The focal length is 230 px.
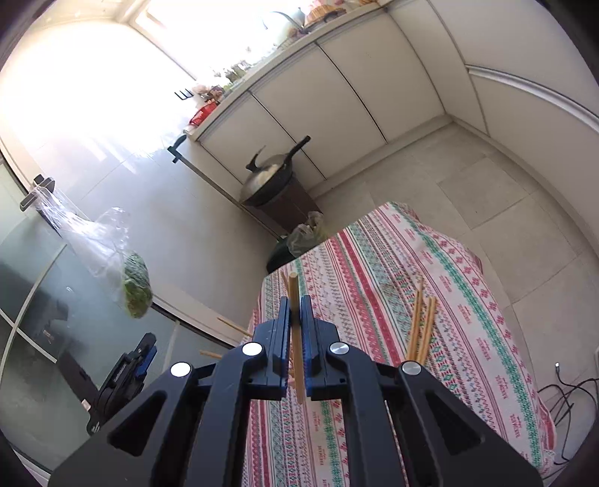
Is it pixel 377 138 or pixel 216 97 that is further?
pixel 216 97

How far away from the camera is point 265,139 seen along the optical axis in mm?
1104

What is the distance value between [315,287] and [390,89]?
40.12 inches

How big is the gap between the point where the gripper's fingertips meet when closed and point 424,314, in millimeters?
322

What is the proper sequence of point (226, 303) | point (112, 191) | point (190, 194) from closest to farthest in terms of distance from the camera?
point (112, 191) < point (226, 303) < point (190, 194)

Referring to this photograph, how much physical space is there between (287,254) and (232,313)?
15.29 inches

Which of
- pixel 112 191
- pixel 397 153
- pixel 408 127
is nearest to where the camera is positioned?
pixel 112 191

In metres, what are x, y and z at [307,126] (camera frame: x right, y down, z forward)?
(0.059, -0.609, 1.052)

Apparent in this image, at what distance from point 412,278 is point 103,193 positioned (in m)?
0.903

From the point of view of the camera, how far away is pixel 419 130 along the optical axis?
1.006 m

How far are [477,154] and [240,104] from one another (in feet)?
3.781

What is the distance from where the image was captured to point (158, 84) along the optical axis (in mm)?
983

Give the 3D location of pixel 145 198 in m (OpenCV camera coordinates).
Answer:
(-0.554, -0.181, 0.706)

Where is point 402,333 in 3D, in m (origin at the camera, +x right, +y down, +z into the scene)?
(0.187, 0.151, 0.352)

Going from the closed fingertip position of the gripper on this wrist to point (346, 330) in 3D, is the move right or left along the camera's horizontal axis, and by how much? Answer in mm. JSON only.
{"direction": "right", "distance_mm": 101}

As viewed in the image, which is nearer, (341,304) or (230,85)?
(341,304)

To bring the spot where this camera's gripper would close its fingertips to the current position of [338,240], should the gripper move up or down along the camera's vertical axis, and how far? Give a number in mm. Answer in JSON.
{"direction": "up", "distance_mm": 56}

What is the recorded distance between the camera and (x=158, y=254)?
2.213 feet

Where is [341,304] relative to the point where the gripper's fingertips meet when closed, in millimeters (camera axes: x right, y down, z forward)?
(96, 83, 345)

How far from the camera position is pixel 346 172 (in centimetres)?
123.6

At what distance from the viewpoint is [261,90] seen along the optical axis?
3.015 feet

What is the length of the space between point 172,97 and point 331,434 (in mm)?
1697

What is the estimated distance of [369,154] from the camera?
1.147 m

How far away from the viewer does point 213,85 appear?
1.335 meters

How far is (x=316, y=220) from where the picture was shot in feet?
3.552

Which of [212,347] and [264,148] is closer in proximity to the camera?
[212,347]

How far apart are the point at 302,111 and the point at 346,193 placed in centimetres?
50.3
